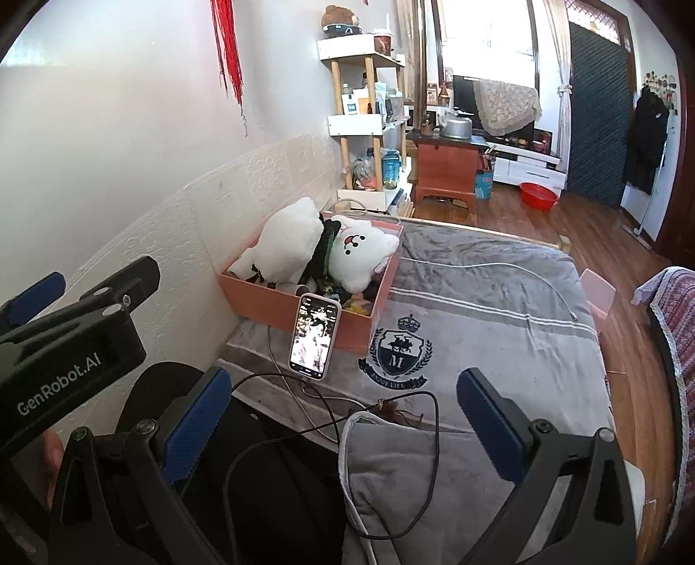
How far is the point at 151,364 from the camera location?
1.253ft

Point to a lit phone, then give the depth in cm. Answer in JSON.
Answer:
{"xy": [314, 334], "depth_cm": 45.4}

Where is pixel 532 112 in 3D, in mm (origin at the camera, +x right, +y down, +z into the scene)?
(1634, -1496, 1627)

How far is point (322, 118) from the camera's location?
821mm

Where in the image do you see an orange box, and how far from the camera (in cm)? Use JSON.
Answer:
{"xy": [275, 306], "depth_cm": 51.7}

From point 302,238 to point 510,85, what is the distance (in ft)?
8.080

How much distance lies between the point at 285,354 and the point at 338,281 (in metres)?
0.184

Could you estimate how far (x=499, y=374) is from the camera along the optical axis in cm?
43.5

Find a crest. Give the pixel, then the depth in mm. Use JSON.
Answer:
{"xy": [400, 348], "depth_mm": 513}

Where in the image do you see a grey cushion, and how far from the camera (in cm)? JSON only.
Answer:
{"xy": [390, 472], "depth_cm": 33.3}

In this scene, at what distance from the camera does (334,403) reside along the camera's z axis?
1.434ft

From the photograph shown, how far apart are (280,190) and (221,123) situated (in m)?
0.273

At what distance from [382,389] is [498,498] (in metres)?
0.287

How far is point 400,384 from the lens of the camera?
0.456 m

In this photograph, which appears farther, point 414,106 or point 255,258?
point 414,106

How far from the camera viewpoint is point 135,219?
0.331 m

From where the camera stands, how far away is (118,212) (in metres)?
0.298

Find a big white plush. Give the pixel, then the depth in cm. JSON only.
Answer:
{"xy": [290, 244], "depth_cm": 47.1}

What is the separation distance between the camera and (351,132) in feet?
2.805

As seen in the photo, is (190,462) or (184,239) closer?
(190,462)

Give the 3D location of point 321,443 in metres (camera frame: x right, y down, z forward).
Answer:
(-0.041, 0.257, 0.381)

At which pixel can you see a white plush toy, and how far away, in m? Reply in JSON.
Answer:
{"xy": [361, 251], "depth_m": 0.549}

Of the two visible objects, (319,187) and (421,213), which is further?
(421,213)
